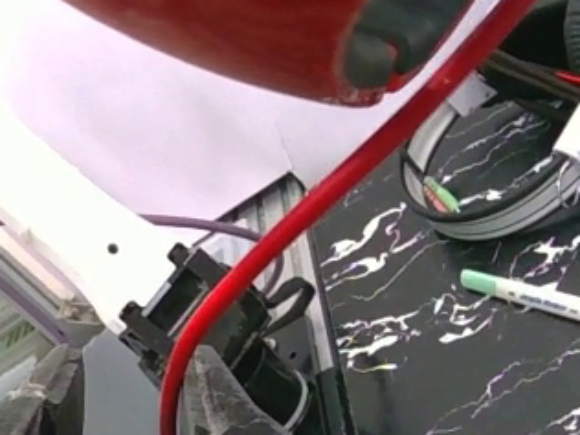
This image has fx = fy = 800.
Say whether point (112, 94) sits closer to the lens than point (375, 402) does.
No.

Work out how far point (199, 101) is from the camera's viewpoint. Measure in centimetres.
Roughly 76.1 centimeters.

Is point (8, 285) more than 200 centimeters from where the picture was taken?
No.

